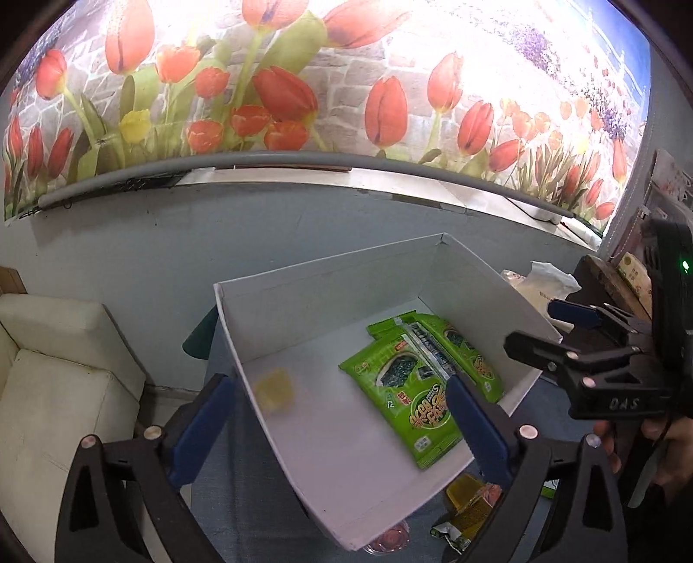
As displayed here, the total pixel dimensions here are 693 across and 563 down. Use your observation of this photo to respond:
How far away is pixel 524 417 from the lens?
26.8cm

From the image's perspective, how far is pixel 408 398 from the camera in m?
0.254

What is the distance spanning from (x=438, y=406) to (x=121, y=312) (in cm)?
66.0

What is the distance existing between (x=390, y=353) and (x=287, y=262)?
245 millimetres

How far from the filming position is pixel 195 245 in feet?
1.298

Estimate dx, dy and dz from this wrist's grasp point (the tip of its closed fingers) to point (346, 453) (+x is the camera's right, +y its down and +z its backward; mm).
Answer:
(4, 112, -93)

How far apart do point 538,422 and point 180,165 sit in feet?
1.904

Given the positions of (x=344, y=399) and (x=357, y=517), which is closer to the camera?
(x=357, y=517)

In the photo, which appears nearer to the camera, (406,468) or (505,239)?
(406,468)

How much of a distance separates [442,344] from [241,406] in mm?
237

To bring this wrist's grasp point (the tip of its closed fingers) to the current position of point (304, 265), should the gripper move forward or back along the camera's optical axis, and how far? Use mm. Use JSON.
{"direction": "forward", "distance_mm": 103}

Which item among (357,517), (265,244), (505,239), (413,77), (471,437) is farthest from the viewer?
(505,239)

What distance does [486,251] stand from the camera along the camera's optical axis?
47.1 cm

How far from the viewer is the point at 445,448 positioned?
0.219 m

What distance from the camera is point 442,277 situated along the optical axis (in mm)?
349

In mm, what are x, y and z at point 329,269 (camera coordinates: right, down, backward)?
(-12, -28, -253)

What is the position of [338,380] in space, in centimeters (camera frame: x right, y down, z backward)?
(-0.4, 8.8, -28.0)

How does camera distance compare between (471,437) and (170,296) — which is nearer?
(471,437)

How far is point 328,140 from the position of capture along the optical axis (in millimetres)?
295

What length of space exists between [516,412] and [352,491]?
23.7 cm

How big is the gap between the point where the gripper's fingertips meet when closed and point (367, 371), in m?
0.155

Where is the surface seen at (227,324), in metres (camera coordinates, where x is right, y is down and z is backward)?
(-0.104, 0.022, -0.225)

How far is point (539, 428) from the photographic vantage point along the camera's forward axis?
0.255 meters

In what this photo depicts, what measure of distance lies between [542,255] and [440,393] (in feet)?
1.589

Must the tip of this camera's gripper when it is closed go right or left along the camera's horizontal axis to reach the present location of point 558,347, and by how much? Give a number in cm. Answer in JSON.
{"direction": "right", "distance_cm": 12.4}

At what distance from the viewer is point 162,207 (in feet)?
1.108

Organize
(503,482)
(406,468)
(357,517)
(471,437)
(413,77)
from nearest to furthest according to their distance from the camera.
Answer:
(503,482)
(471,437)
(357,517)
(406,468)
(413,77)
